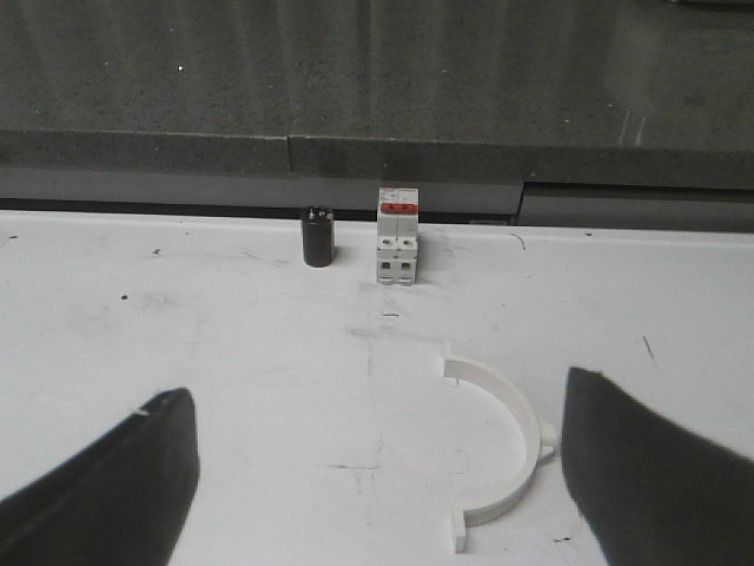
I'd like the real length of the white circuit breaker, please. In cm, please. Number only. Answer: 8.3
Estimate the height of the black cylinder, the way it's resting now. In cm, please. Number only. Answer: 5.2
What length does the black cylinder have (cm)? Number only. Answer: 5.6
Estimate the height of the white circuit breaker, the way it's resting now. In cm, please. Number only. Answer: 7.3
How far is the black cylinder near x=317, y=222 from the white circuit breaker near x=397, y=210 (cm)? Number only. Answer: 7.4
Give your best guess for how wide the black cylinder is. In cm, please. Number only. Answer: 2.9
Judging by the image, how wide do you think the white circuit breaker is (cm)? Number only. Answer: 3.5
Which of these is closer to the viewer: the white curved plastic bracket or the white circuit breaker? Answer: white curved plastic bracket
